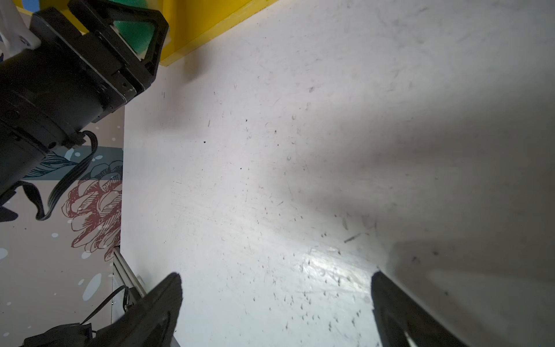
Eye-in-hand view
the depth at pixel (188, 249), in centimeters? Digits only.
25.9
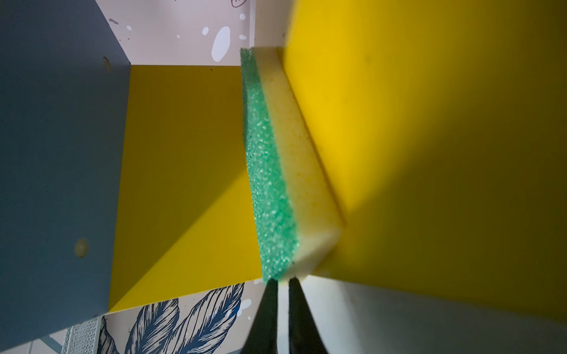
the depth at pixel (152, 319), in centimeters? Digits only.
42.1
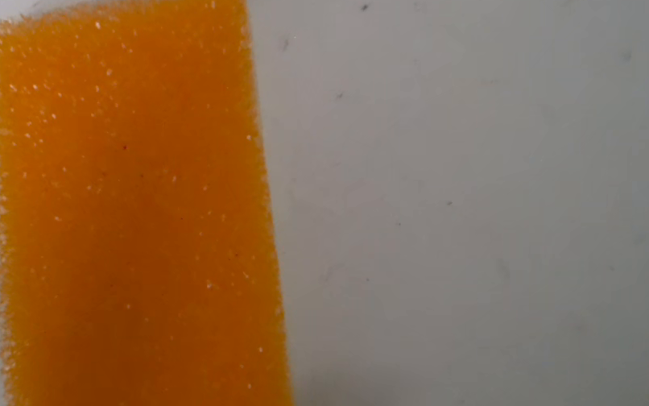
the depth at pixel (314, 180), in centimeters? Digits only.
14.8
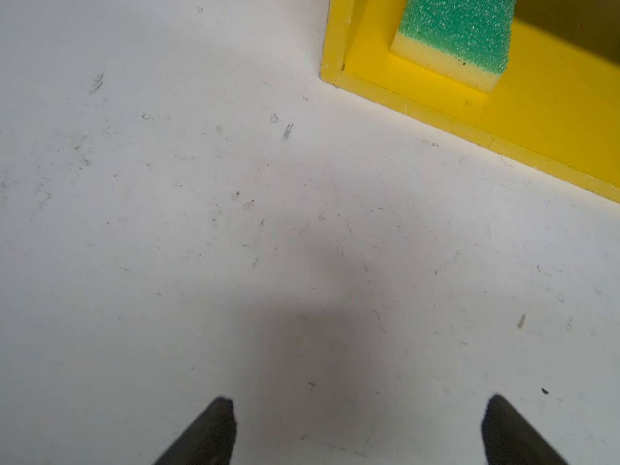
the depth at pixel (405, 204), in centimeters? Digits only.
17.8
